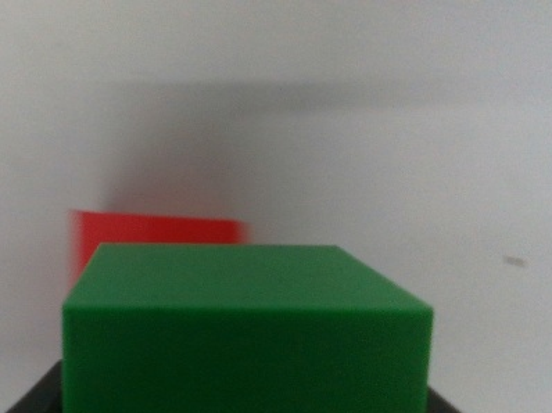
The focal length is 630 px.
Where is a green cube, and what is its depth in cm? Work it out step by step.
Position in the image: (246, 348)
Edge pixels: (63, 371), (426, 371)
Size in pixels = 426 - 63 = 363 px
True size ≈ 5.5 cm
Depth = focal length · true size / size in pixels = 630 · 5.5 / 363 = 9.5 cm
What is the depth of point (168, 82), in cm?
23.0
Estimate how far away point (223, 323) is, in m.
0.09
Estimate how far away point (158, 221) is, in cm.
22.5
